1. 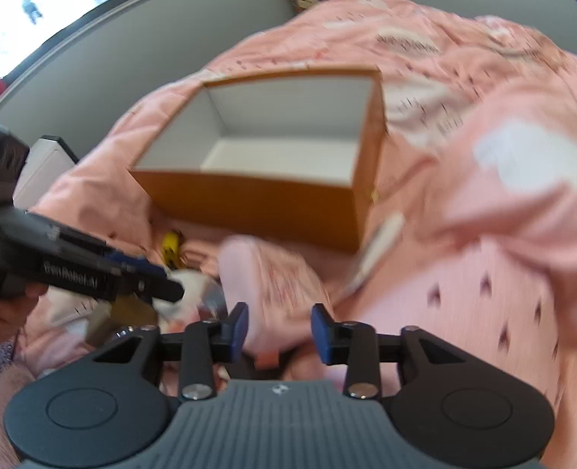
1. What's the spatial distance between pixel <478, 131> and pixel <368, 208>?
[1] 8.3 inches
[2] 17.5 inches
1
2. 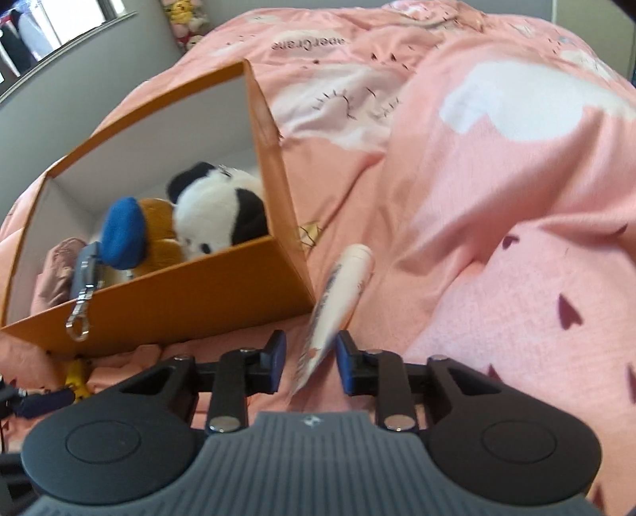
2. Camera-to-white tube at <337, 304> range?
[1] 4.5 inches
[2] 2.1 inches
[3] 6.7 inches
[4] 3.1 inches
3
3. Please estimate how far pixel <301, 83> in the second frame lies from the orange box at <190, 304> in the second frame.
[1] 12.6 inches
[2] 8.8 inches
1
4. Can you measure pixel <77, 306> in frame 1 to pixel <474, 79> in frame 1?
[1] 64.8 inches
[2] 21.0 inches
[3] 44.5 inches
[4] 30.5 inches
4
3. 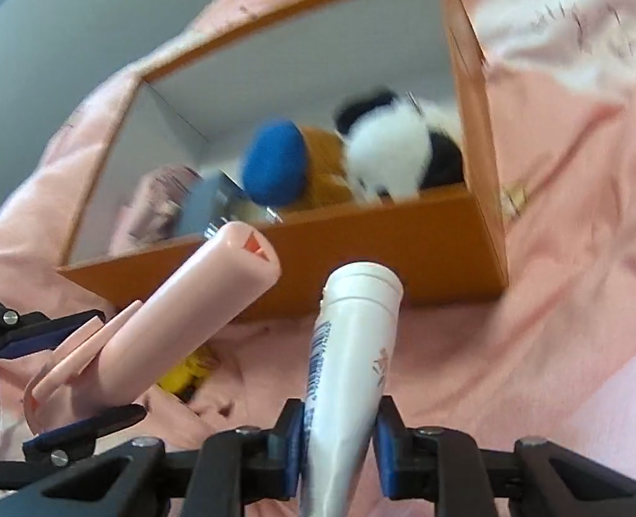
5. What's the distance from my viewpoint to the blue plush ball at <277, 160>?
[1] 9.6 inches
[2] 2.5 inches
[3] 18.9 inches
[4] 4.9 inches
1
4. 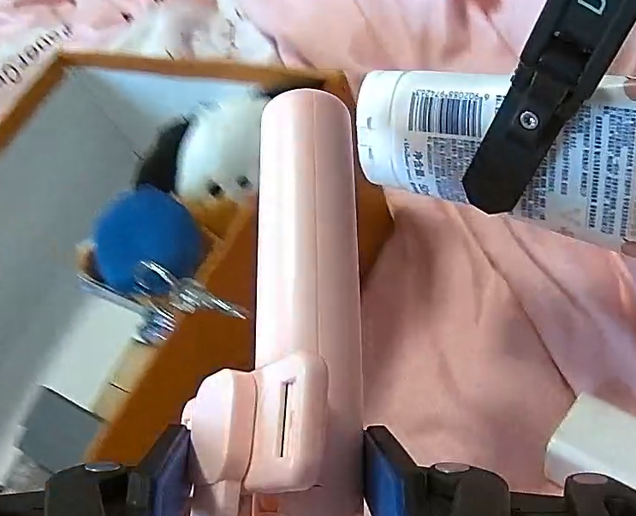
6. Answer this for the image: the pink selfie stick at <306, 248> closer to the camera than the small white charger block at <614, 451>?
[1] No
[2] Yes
2
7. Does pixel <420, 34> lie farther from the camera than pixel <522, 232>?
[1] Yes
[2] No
1
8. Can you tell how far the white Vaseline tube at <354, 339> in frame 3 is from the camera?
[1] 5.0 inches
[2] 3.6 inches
1
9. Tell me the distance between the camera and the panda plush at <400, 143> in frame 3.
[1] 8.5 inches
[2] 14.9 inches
1
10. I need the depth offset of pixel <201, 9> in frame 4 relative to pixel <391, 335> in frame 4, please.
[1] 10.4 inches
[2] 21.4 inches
1
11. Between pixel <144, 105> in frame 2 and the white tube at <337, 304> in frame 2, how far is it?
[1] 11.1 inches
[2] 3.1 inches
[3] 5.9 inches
1
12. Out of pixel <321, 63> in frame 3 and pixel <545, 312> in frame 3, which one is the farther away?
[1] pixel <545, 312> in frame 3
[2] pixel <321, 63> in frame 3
2
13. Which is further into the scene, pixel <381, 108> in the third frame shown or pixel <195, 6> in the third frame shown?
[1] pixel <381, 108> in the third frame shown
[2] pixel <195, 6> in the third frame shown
2
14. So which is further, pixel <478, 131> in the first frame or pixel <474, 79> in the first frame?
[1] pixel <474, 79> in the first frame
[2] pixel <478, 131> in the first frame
1
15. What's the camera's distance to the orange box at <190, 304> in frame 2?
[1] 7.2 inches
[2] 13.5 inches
1
